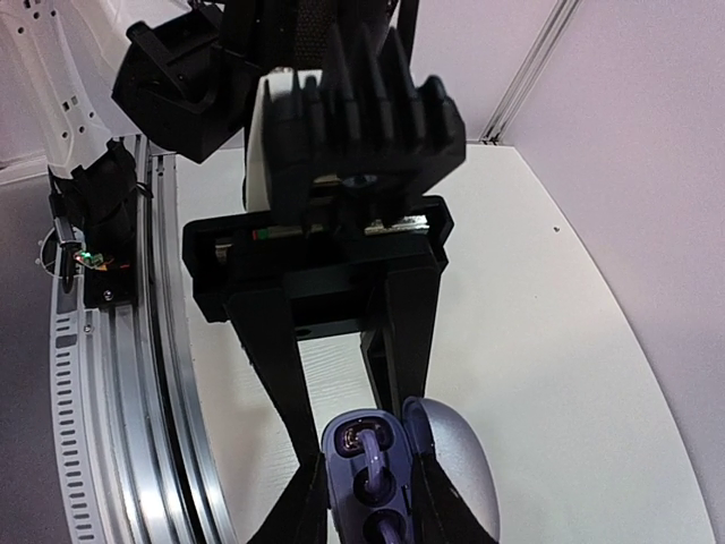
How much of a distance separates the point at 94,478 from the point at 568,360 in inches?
24.53

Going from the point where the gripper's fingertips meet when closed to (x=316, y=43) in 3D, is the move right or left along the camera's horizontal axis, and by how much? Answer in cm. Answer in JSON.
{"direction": "left", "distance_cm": 2.0}

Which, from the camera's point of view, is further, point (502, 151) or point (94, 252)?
point (502, 151)

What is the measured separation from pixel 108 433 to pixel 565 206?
833 mm

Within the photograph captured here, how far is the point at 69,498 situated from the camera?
0.854ft

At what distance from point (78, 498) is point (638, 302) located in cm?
85.6

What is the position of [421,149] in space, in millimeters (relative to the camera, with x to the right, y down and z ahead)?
(10, -21, 63)

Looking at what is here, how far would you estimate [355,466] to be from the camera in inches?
4.08

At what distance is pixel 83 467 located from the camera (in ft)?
0.928

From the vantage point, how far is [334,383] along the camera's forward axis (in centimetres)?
41.4

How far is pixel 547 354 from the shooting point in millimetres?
510

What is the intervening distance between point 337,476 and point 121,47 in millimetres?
227

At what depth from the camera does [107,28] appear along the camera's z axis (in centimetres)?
15.3

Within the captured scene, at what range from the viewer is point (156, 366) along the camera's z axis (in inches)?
14.55

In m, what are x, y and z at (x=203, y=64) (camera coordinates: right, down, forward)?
(-0.087, -0.112, 0.176)

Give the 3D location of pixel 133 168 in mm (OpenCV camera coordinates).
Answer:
(-247, -110, 353)

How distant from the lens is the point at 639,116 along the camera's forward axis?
511 mm

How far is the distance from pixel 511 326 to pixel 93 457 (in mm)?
546

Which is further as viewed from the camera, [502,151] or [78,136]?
[502,151]

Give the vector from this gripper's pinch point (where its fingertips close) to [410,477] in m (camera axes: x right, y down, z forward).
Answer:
(0.012, 0.007, 0.007)

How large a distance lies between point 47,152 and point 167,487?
343mm

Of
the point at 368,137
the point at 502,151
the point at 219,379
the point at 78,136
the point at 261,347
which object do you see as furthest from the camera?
the point at 502,151

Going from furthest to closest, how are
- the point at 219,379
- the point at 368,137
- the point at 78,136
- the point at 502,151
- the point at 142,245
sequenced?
the point at 502,151 > the point at 142,245 > the point at 219,379 > the point at 78,136 > the point at 368,137

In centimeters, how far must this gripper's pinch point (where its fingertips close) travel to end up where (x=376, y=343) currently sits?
6.4

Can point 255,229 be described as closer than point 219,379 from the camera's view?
Yes

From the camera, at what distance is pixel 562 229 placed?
68.3 cm

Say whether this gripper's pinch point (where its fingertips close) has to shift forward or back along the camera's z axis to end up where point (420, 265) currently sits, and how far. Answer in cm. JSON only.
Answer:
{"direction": "forward", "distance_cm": 3.6}
